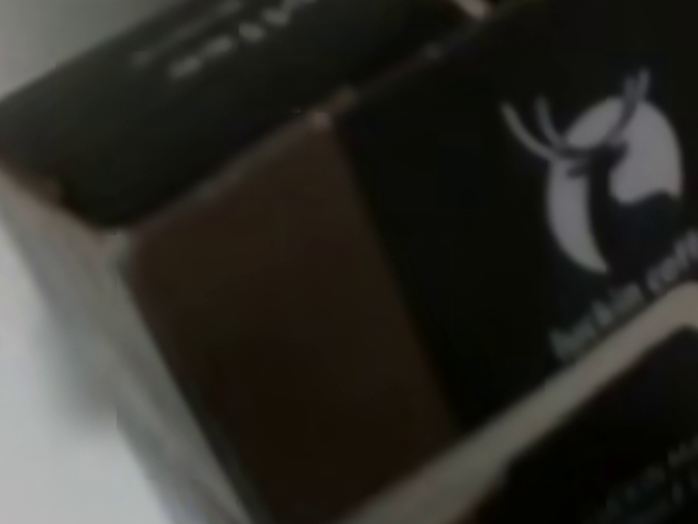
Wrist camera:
Euclidean the surface at (6, 419)–the surface at (450, 106) = 97 mm.
estimated depth of the surface at (450, 106) = 78 mm.
Euclidean distance the surface at (75, 23) to the surface at (482, 201) = 65 mm.
the surface at (406, 201) camera range = 79 mm.
the surface at (87, 4) distance from viewpoint = 128 mm.
spatial distance the surface at (87, 4) to the surface at (501, 171) = 65 mm.
the surface at (482, 201) depth value = 81 mm.
